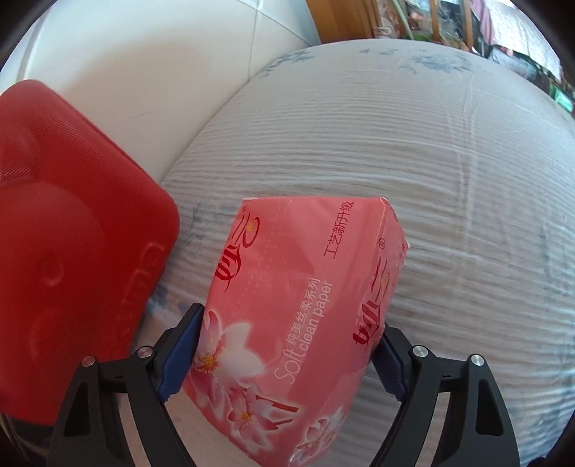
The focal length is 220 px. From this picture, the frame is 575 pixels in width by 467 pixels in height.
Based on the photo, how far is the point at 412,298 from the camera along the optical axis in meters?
0.12

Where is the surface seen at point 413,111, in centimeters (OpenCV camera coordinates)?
(14.1, -14.5, 17.8)

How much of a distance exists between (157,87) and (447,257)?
0.39m

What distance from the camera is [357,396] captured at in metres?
0.11

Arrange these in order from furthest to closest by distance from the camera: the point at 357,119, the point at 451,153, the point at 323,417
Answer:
the point at 357,119, the point at 451,153, the point at 323,417

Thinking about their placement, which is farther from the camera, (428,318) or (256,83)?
(256,83)

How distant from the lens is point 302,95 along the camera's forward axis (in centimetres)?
25.1

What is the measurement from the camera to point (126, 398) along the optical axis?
0.507 feet

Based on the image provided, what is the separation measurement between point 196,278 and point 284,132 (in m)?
0.18

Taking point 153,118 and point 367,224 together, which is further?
point 153,118

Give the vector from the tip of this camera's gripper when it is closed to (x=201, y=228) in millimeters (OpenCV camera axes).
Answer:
(-80, -51, 75)

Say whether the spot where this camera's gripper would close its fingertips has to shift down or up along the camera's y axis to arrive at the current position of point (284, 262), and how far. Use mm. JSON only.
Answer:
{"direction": "up", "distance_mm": 28}

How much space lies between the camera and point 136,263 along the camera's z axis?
14.6cm

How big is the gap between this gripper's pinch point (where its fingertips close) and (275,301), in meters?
0.05

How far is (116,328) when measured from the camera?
0.447ft

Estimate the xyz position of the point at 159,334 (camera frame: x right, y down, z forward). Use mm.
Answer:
(-116, 83, 171)

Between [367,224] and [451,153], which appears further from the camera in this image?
[451,153]

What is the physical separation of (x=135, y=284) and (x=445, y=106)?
36.4cm

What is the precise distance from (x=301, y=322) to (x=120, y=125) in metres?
0.32

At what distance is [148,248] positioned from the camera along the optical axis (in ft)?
0.51

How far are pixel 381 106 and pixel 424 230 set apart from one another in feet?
0.52

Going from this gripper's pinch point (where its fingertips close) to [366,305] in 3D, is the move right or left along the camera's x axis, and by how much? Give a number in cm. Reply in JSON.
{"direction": "right", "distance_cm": 2.9}

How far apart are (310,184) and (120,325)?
202mm

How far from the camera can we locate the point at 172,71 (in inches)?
8.84

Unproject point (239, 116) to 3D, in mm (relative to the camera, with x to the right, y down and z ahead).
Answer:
(-64, -187, 278)

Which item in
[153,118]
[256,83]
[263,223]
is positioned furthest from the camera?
[256,83]

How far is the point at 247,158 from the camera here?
8.85 inches
